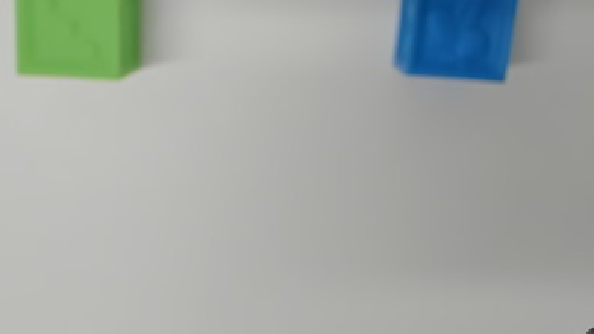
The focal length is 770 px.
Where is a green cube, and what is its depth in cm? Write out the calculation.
Pixel: (75, 26)
Edge pixels: (15, 26), (141, 26)
Size in pixels = 141 − 15 = 126 px
True size ≈ 7.0 cm
Depth = focal length × true size ÷ size in pixels = 770 × 7.0 ÷ 126 = 42.8 cm
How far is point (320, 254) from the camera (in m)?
0.483
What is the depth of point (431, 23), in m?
0.411
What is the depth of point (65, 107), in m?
0.467
